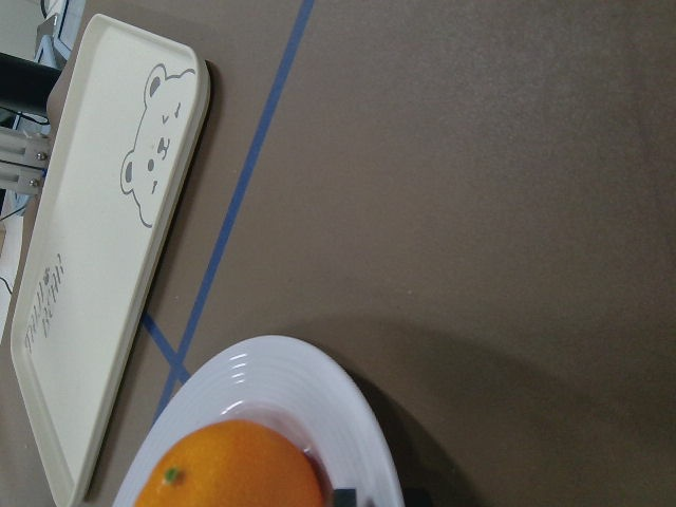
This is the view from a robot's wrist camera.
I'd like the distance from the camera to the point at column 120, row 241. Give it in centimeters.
41.0
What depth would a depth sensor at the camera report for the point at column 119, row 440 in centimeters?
39.4
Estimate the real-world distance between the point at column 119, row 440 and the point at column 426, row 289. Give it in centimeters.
31.9
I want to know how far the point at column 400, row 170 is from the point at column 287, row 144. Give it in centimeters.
8.9
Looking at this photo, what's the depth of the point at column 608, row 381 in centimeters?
14.3
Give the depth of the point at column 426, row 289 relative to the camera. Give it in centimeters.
20.1
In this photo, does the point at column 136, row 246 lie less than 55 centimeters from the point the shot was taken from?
yes
